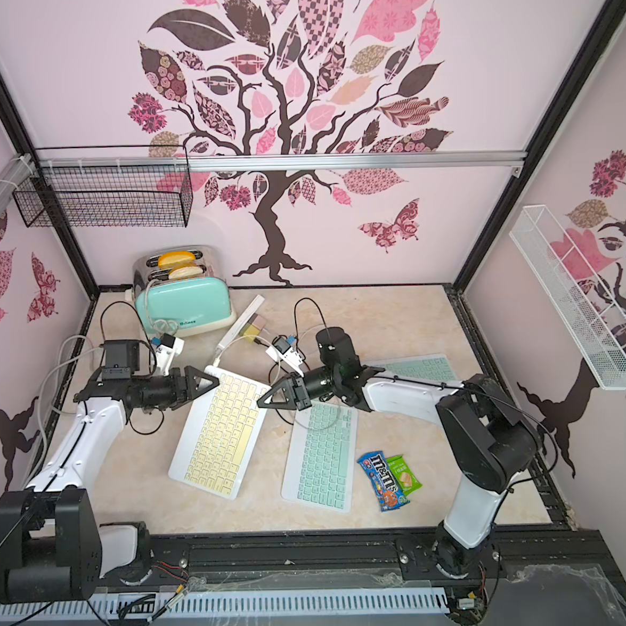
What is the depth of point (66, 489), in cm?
43.4
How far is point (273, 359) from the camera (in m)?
0.777
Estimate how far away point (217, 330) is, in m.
1.111
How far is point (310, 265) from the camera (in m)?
1.241
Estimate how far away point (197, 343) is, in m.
1.099
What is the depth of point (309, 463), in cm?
87.6
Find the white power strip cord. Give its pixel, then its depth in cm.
(60, 367), 105.8 cm
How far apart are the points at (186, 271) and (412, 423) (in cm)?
68.4
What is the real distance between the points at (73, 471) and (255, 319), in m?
0.715
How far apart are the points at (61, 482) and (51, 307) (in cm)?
73.2
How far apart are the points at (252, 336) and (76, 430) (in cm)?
61.8
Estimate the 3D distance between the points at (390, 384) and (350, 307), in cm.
57.2
